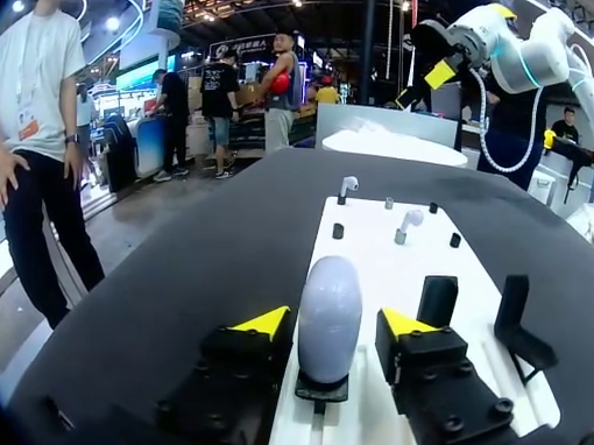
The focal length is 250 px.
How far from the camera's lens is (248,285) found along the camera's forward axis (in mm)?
173

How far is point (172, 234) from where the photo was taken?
24.1 cm

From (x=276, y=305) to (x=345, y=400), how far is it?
0.287 feet

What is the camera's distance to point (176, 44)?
2.54 m

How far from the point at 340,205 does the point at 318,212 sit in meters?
0.03

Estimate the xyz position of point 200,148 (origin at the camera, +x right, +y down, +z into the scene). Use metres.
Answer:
(-1.365, -1.006, 3.133)

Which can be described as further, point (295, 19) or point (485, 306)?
point (295, 19)

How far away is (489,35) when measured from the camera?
0.789 ft

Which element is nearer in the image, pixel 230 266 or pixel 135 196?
pixel 230 266

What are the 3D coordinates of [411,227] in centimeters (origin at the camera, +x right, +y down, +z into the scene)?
(12.1, 0.6, 24.1)

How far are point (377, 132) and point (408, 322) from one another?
4.431ft

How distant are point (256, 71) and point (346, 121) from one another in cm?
383.0

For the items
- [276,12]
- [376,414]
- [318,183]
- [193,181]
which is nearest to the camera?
[376,414]

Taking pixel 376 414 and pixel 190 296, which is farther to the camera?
pixel 190 296

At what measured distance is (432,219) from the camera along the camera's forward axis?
0.26 meters

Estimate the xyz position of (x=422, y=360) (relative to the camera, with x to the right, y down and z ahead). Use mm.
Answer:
(40, 47, 65)

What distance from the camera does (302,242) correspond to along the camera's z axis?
229 mm

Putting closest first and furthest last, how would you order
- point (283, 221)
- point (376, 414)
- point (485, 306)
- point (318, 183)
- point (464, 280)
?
point (376, 414), point (485, 306), point (464, 280), point (283, 221), point (318, 183)

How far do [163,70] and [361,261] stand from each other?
282.2 cm

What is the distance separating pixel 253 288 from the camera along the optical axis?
6.72 inches

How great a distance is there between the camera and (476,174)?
20.04 inches

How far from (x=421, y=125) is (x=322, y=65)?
4687 mm

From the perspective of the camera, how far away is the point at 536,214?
0.29 metres
